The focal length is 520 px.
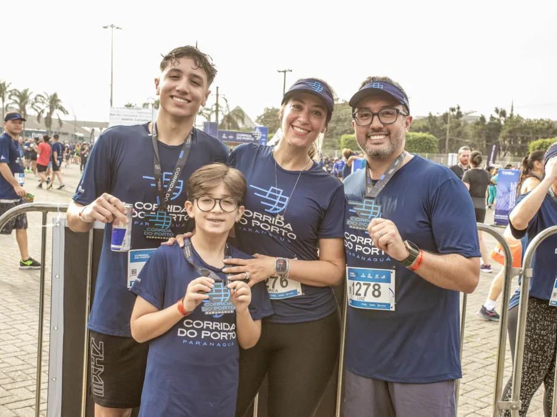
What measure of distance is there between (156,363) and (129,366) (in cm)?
40

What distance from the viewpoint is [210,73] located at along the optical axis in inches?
103

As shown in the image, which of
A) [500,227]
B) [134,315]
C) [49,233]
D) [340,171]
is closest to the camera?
[134,315]

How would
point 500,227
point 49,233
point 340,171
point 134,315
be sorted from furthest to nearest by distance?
point 340,171
point 500,227
point 49,233
point 134,315

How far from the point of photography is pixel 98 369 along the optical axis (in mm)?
2539

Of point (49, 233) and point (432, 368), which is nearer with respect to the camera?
point (432, 368)

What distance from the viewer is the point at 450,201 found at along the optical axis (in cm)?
219

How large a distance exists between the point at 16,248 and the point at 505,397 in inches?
333

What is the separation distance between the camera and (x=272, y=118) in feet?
10.1

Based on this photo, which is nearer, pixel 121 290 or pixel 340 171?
pixel 121 290

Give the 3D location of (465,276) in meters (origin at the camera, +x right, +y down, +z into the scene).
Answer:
(0.79, 0.28, 2.18)

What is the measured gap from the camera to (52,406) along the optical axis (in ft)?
10.2

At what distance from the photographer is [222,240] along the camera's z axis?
2.29 m

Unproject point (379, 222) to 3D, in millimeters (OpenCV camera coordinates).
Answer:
(405, 56, 2091)

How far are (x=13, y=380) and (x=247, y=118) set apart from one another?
166 feet

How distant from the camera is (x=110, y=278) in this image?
247 cm

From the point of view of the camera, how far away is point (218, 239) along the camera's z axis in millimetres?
2261

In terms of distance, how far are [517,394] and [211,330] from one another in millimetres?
2220

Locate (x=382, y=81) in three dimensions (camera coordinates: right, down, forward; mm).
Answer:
(475, -581, 2378)

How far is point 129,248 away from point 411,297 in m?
1.27

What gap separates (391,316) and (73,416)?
2.07 m

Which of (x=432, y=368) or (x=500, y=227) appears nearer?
(x=432, y=368)

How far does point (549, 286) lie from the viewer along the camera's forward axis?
129 inches
